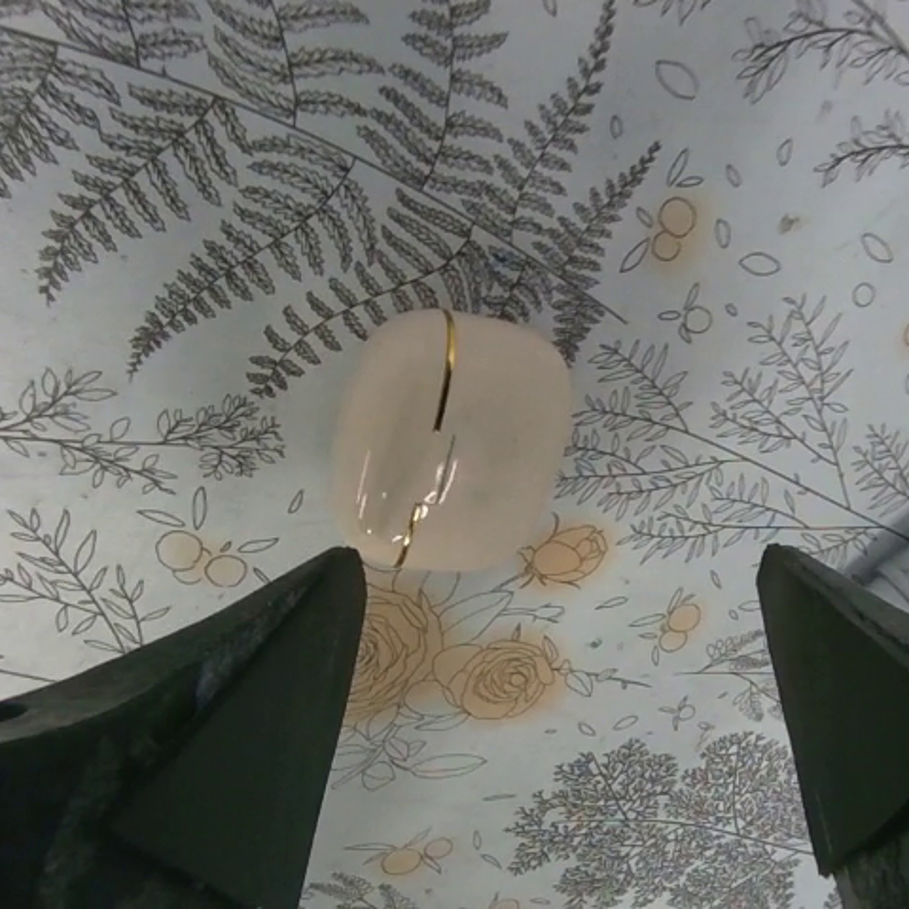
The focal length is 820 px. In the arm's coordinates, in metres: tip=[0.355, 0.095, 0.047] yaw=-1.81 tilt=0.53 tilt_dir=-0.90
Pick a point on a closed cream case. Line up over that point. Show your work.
Closed cream case: pixel (449, 464)
Where the gripper would land: (496, 464)
Error right in the picture ~ -0.017 m
Error up in the picture ~ 0.020 m
Picture right, in the arm's axes = (cos(yaw), sin(yaw)) = (cos(-1.81), sin(-1.81)) = (-0.237, -0.972)
Picture up, in the arm's axes = (-sin(yaw), cos(yaw)) = (0.972, -0.237)
Move = error right * picture right + error up * picture up = -0.017 * (-0.237, -0.972) + 0.020 * (0.972, -0.237) = (0.023, 0.012) m
New position = tip + move = (0.355, 0.095) + (0.023, 0.012) = (0.378, 0.107) m
Distance to move = sqrt(0.023**2 + 0.012**2) = 0.026 m
Already lined up (within 0.02 m)? 0.026 >= 0.02, so no
